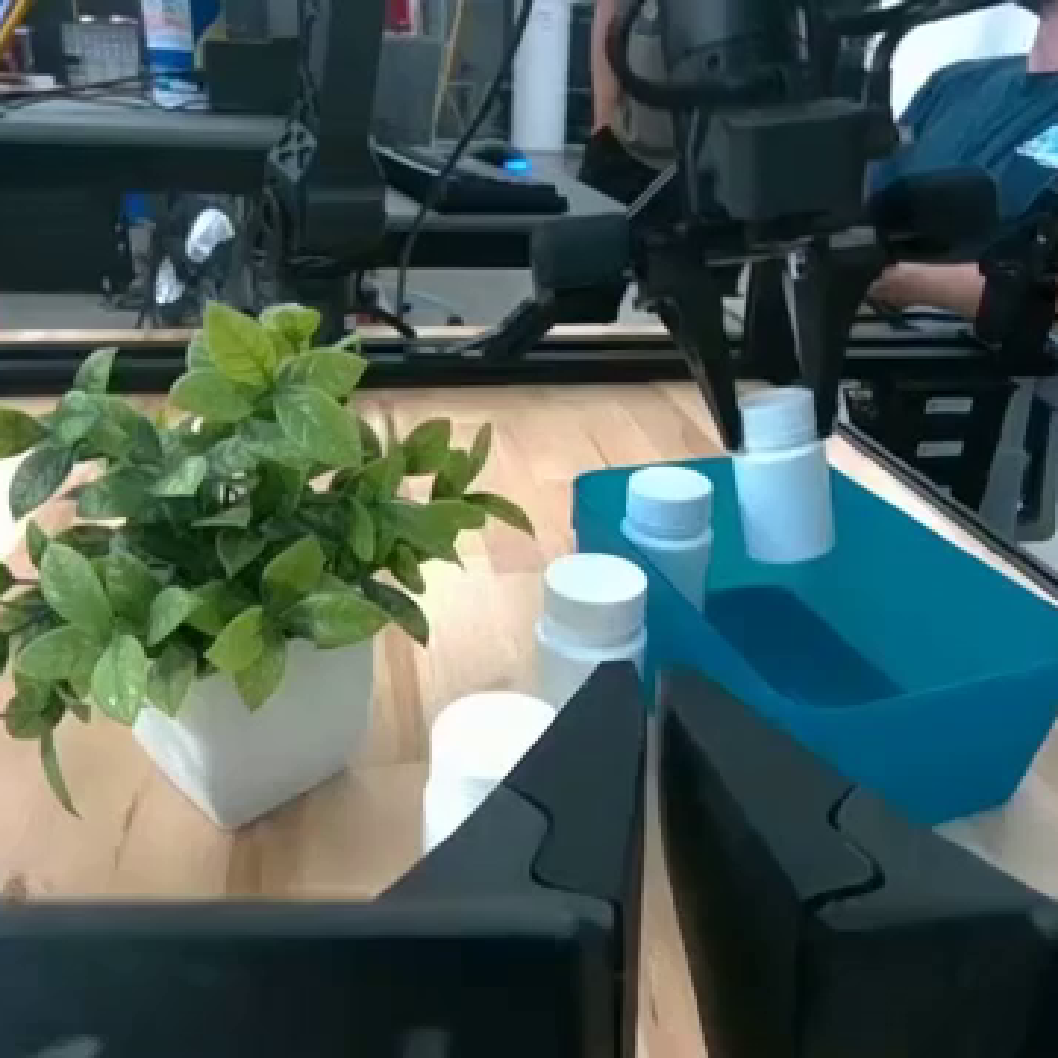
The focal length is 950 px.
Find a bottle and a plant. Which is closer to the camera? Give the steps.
Bottle: at (780, 468), depth ≈ 37.4 cm
Plant: at (251, 518), depth ≈ 25.2 cm
Compare the depths: 25.2 < 37.4
Answer: plant
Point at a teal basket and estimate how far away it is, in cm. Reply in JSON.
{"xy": [886, 645], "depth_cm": 42.4}
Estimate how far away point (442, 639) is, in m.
0.435
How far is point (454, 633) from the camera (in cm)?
44.1
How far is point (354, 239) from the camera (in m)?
0.678
